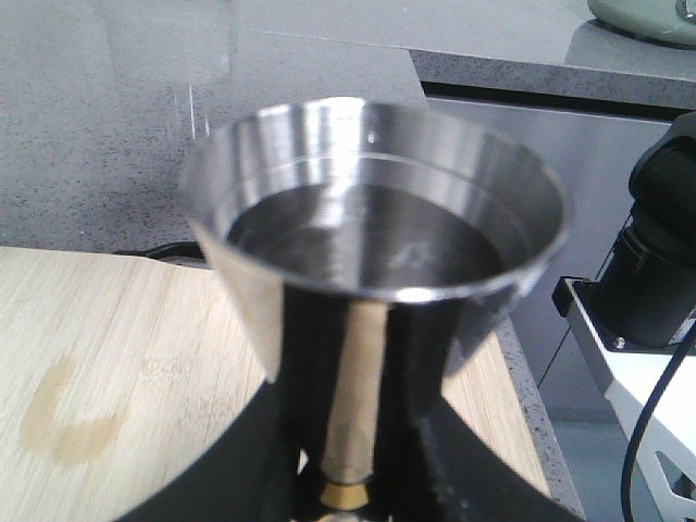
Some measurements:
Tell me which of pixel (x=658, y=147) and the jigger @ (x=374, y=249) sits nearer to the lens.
The jigger @ (x=374, y=249).

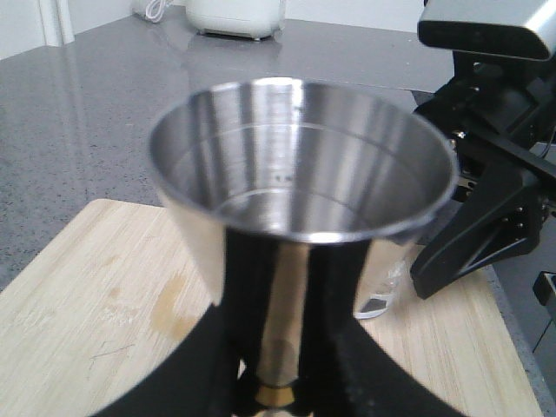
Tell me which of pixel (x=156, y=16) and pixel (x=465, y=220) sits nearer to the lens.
Pixel (x=465, y=220).

